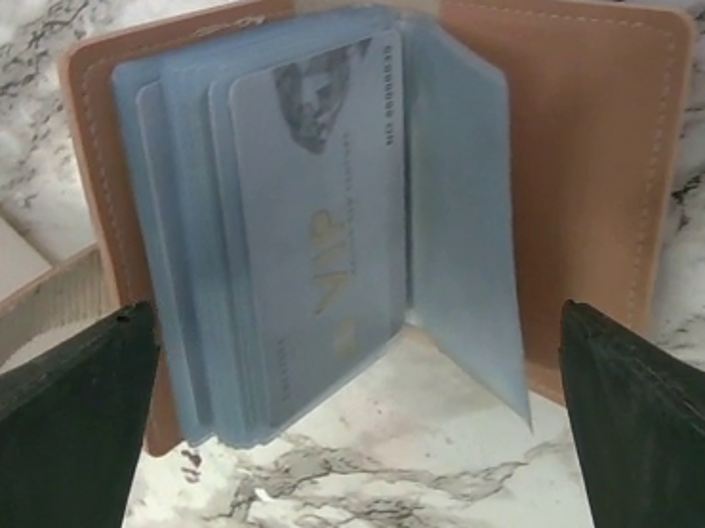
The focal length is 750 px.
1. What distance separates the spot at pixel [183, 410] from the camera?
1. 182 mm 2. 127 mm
1
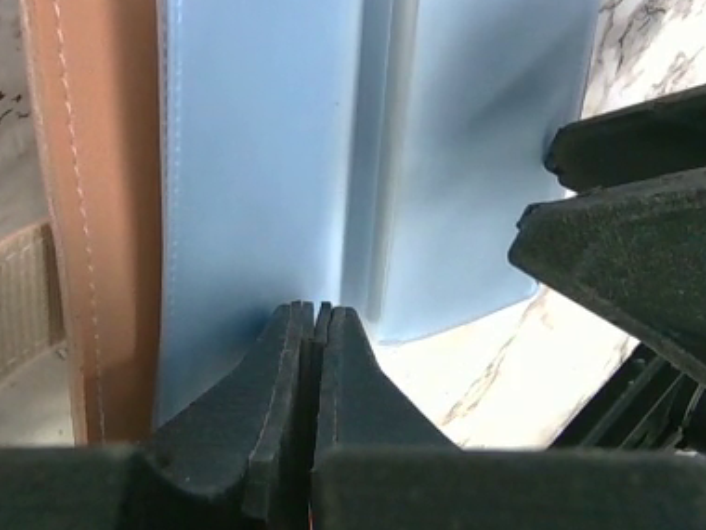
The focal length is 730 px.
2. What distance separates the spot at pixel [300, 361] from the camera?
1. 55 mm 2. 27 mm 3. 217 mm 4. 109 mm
4
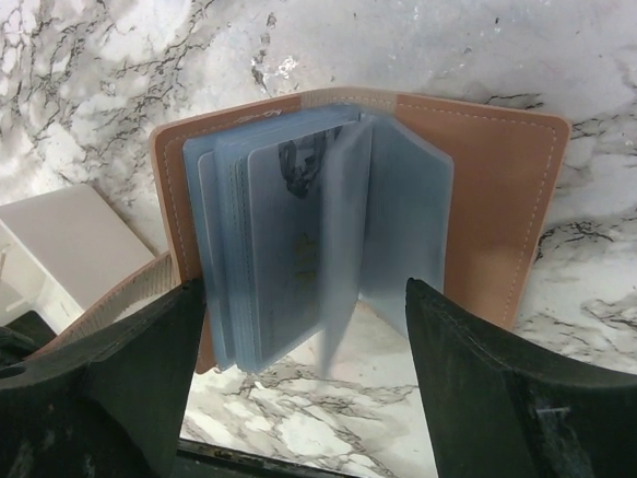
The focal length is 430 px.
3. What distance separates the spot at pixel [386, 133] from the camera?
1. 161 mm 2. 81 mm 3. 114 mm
1
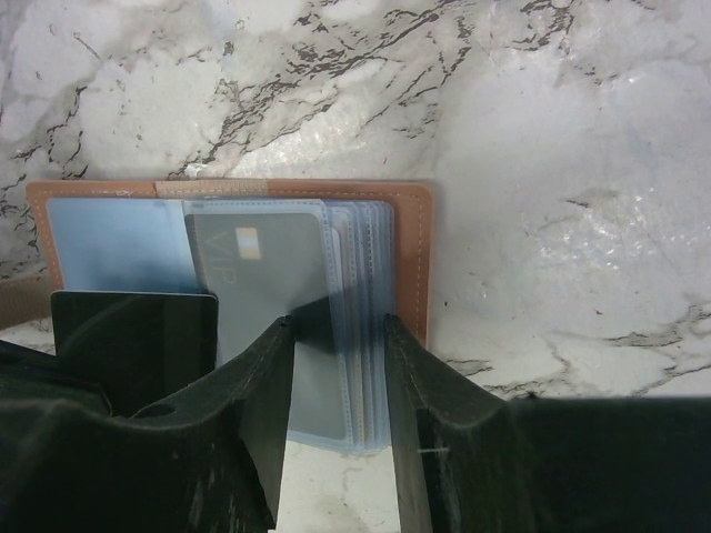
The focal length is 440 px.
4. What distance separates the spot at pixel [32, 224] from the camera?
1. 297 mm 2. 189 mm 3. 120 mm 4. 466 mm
2
